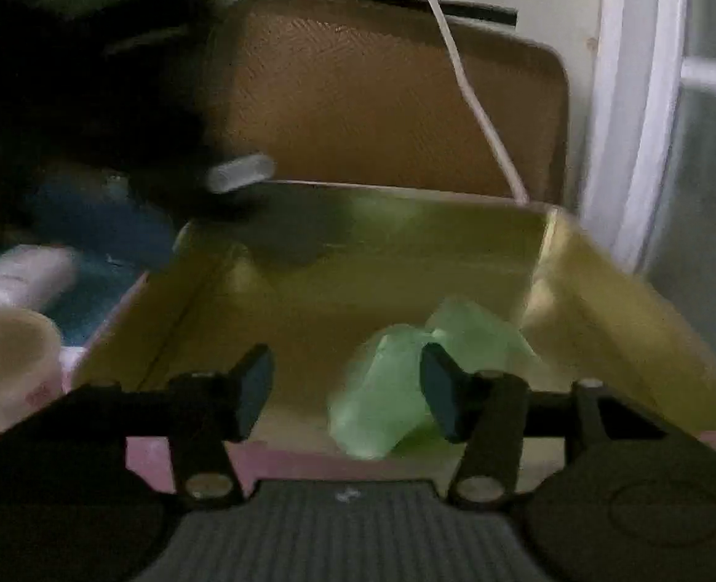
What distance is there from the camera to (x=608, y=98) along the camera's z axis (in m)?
0.397

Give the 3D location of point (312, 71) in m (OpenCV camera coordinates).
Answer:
(-0.042, -0.201, 0.384)

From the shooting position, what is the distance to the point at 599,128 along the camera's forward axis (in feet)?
1.366

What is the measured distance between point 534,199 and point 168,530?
0.439 m

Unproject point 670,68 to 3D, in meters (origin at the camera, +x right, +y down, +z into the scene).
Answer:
(0.316, -0.211, 0.336)

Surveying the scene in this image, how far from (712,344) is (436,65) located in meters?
0.360

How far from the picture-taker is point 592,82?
41.4cm

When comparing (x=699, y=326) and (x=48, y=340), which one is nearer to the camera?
(x=48, y=340)

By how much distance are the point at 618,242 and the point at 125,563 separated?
1.737 ft

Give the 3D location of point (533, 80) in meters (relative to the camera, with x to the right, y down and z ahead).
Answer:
(0.171, -0.197, 0.381)

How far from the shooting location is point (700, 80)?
0.999ft

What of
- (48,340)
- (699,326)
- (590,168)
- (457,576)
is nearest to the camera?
(457,576)

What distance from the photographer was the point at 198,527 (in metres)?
0.050

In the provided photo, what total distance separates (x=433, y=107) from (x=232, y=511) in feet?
1.313

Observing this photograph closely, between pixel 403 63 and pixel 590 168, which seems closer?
pixel 403 63

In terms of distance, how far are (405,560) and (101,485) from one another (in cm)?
4.2

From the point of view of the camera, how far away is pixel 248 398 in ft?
0.330

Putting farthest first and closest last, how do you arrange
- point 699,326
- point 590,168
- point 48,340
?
point 590,168, point 699,326, point 48,340

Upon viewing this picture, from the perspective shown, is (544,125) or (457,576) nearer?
(457,576)

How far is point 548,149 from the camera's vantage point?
41.0 cm

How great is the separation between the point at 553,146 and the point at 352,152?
0.666 feet

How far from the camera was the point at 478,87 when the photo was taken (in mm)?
381

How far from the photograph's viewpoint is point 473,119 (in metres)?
0.394
